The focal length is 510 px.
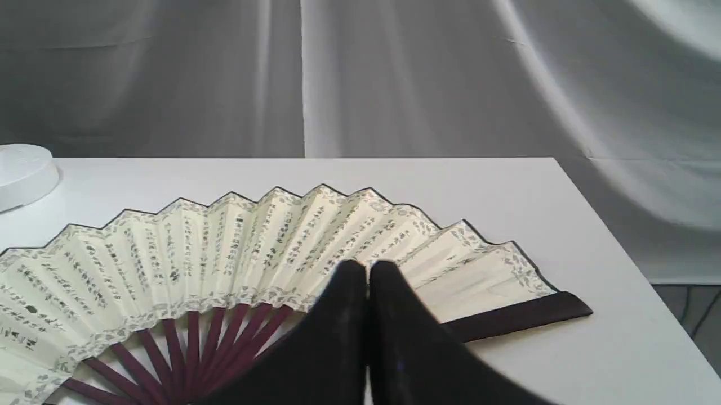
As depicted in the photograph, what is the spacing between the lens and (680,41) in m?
1.336

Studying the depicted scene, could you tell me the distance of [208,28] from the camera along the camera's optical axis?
1.337 meters

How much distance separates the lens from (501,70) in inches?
53.54

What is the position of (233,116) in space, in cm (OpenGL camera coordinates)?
(-36.7, 16.3, -143.4)

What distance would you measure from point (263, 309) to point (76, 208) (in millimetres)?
308

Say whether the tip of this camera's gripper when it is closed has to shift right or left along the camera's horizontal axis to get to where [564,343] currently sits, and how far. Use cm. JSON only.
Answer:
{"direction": "right", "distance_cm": 14.8}

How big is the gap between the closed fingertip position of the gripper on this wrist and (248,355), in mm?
266

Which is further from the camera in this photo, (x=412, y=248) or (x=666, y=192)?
(x=666, y=192)

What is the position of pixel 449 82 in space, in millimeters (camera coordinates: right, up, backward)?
(228, 247, -1373)

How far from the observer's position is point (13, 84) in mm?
1402

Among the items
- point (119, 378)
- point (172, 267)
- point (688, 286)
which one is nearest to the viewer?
point (119, 378)

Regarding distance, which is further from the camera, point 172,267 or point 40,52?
point 40,52

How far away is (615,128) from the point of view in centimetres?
142.7

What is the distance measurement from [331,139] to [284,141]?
13.7 centimetres

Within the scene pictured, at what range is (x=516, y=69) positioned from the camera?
4.458 ft

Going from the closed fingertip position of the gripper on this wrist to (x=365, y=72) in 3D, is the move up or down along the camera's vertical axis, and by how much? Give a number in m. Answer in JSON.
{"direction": "up", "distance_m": 0.302}

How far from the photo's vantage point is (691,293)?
1603 millimetres

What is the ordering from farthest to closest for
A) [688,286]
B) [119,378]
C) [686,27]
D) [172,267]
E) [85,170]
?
[688,286]
[686,27]
[85,170]
[172,267]
[119,378]

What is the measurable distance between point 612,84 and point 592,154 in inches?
8.02

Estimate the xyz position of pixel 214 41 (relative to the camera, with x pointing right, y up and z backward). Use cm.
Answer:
(-39.3, 35.0, -135.0)

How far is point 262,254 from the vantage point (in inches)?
18.75

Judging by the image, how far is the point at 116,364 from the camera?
0.367m

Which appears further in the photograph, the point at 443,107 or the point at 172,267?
the point at 443,107

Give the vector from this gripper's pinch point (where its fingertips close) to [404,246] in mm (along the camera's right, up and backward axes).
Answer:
(38, -40, -370)

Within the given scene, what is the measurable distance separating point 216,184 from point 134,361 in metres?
0.291

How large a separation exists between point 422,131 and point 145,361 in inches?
44.76

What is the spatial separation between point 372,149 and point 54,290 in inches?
41.85
